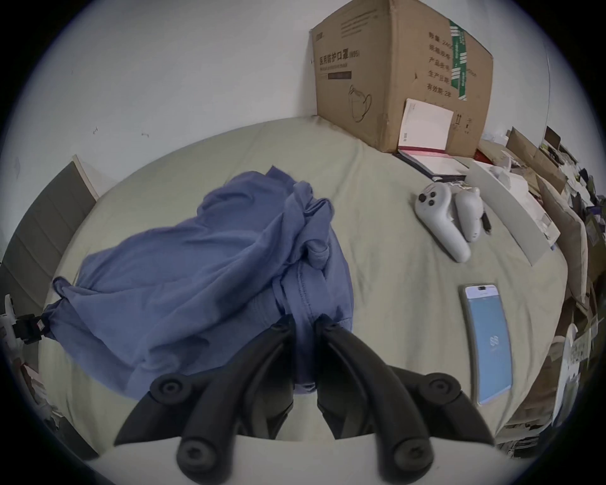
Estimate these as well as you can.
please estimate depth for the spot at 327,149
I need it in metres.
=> Estimated at 0.415 metres.
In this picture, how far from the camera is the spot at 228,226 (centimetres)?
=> About 23.4 centimetres from the camera.
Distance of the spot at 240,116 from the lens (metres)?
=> Roughly 0.714 metres.
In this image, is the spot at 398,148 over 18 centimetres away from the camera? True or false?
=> true
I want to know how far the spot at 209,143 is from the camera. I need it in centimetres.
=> Estimated at 61.5 centimetres.
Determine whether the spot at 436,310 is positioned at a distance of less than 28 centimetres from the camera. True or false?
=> true
